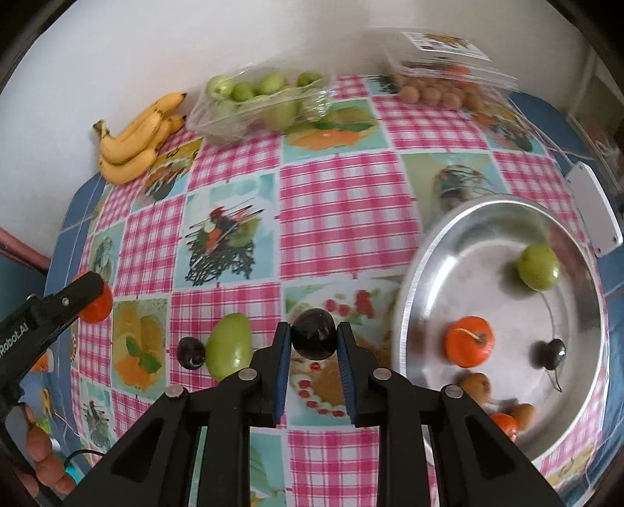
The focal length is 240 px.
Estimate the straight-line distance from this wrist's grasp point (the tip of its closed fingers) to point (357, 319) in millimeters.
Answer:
61

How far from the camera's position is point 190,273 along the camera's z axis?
225 mm

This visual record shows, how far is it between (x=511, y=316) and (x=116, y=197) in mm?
587

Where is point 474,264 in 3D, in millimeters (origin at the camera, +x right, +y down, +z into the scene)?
(138, -4, 169)

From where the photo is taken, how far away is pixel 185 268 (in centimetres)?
22.8

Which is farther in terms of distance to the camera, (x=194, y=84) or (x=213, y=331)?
(x=194, y=84)

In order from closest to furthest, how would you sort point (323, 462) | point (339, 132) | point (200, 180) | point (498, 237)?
point (323, 462) → point (498, 237) → point (339, 132) → point (200, 180)

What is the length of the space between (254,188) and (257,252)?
75mm

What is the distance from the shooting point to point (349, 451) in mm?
145

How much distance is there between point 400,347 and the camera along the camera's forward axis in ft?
0.447

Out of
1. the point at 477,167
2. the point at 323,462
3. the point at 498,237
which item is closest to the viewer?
the point at 323,462

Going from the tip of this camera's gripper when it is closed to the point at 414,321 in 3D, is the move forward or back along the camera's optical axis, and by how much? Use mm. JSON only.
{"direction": "forward", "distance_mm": 23}

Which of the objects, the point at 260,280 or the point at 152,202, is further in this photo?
the point at 152,202

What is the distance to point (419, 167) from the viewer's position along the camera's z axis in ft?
0.683

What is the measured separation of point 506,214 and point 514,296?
0.238 feet

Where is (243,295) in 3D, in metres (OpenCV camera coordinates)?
(-0.060, 0.024, 0.204)

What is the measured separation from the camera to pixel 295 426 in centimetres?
16.0

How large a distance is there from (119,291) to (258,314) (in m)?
0.217

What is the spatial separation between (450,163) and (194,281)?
29.1 cm

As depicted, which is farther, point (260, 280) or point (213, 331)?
point (260, 280)

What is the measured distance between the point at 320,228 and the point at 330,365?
0.115 m

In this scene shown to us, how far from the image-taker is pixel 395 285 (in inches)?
7.12

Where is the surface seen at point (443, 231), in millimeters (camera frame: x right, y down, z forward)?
(96, -27, 153)

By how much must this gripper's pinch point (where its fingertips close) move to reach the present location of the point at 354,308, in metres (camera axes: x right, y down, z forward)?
(0.033, -0.006, 0.053)

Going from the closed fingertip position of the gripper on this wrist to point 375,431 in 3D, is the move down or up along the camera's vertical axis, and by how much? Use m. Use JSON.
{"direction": "down", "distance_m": 0.088}

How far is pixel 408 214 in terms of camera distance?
7.75 inches

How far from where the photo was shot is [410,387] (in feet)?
0.230
